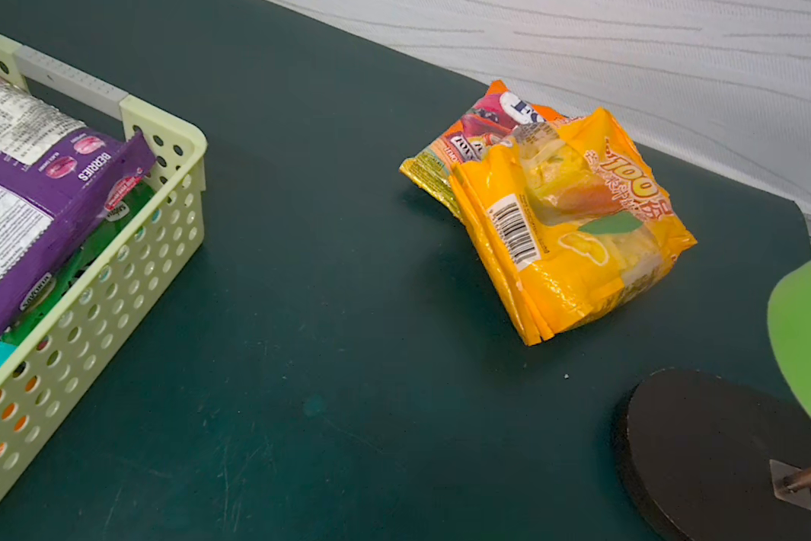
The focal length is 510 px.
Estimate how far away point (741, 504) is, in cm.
32.6
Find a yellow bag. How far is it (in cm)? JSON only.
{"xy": [575, 228], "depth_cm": 36.5}
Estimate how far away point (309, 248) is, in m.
0.400
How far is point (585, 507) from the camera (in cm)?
32.9
